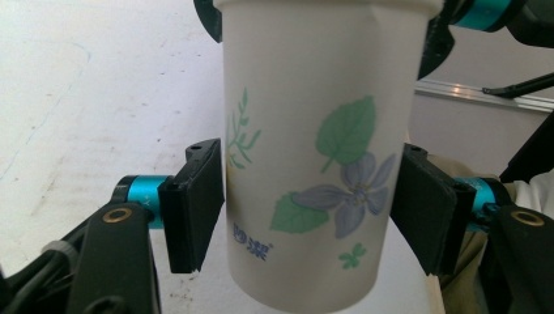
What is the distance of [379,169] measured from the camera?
0.239 feet

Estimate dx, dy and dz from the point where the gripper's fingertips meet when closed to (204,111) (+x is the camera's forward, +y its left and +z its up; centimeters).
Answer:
(13.5, 7.3, 4.7)

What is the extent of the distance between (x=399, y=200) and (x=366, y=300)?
0.351 feet

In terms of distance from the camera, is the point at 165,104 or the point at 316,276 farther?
the point at 165,104

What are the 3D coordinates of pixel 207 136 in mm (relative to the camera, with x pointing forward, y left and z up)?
(233, 58, 17)

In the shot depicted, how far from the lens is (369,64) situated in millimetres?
61

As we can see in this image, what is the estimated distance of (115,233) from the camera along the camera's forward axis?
0.061 meters

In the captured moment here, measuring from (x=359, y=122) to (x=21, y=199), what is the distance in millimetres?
241

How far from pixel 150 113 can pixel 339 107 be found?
222 millimetres

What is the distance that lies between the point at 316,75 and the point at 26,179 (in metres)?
0.243

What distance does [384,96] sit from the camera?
6.5 cm

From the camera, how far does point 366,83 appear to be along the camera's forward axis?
0.204 feet

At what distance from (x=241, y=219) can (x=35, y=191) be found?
0.658ft

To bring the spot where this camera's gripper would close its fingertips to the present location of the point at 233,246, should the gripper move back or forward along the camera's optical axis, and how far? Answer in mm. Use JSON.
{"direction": "back", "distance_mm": 24}

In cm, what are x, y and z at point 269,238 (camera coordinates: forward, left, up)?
(7.9, 0.2, -2.3)

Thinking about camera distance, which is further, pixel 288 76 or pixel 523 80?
pixel 523 80

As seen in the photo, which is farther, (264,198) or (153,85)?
(153,85)

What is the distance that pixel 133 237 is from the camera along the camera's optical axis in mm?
61

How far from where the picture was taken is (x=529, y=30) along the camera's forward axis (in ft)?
0.813

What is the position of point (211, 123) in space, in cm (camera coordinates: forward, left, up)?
(24.2, 5.6, 2.8)

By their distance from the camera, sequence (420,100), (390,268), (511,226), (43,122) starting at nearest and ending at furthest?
(511,226) < (390,268) < (43,122) < (420,100)

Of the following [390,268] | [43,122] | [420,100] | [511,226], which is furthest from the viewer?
[420,100]

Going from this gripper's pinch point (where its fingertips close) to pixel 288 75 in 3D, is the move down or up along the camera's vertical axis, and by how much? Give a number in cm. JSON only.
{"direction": "up", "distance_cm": 2.5}

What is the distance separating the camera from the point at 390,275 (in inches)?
7.02

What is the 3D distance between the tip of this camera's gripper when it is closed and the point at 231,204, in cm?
3.8

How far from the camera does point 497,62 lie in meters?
1.196

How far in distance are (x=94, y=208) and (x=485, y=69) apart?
1438 millimetres
